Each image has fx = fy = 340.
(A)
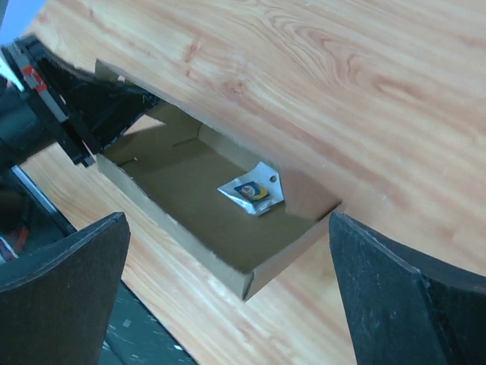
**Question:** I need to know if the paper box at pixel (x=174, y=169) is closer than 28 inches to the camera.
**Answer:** Yes

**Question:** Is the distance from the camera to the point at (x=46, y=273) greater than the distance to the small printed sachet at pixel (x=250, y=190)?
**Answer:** No

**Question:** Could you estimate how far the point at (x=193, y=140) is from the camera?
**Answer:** About 16.2 inches

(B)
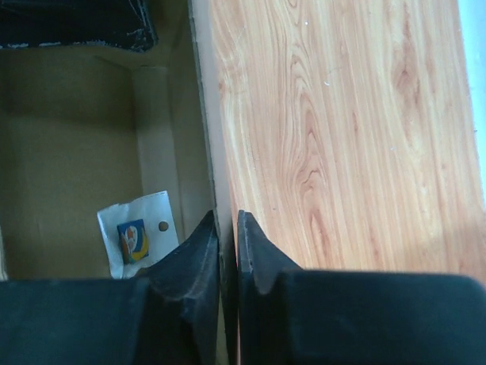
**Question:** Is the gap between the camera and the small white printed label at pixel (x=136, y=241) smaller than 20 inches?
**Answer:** Yes

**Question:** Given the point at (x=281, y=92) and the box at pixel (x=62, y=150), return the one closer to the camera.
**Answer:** The box at pixel (x=62, y=150)

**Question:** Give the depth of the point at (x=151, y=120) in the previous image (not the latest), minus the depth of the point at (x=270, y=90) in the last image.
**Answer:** 3.0 inches

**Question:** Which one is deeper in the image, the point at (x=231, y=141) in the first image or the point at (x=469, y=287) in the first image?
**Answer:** The point at (x=231, y=141) in the first image

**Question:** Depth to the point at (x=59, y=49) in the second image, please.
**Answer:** About 8.8 inches

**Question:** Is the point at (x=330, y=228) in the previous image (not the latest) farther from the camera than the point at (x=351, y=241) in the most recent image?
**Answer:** No

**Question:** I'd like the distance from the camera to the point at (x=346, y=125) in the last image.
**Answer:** About 14.9 inches

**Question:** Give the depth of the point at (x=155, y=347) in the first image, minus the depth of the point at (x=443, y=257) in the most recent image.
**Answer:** -3.9 inches

